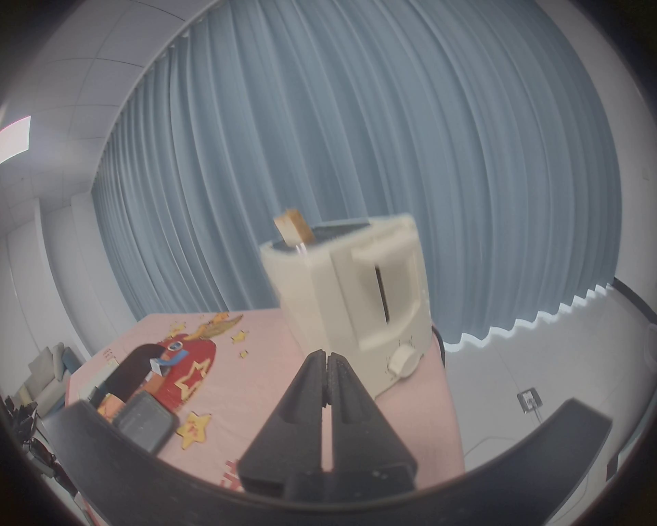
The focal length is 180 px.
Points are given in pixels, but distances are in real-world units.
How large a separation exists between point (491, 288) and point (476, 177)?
1.825 feet

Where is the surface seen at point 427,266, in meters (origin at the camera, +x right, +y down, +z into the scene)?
(0.492, 0.017, 0.812)

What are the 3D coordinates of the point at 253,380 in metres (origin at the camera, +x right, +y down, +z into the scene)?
(-0.108, 0.169, 0.214)

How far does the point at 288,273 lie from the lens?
13.9cm

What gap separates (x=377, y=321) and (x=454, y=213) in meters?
0.771

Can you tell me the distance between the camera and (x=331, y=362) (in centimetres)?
8.0

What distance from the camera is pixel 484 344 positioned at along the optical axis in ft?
2.651

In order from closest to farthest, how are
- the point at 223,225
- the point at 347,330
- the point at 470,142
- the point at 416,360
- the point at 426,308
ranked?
1. the point at 347,330
2. the point at 416,360
3. the point at 426,308
4. the point at 470,142
5. the point at 223,225

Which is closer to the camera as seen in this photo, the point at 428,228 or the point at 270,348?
the point at 270,348

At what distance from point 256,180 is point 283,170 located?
0.514 feet

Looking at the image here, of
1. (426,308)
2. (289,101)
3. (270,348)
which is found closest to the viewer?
(426,308)

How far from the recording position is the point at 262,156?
73.8cm

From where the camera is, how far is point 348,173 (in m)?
0.712

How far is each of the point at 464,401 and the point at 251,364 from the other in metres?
1.012

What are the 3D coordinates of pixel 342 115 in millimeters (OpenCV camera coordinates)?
(57, -612, 609)

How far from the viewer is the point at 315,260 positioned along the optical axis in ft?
0.365

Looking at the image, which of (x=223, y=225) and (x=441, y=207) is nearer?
(x=441, y=207)

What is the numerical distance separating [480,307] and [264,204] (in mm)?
1290

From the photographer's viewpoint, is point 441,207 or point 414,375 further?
point 441,207

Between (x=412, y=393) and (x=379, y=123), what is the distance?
87.3 centimetres

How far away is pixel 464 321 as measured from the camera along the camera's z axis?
86.1cm

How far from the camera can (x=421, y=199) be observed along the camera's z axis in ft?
2.280

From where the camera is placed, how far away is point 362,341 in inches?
5.12
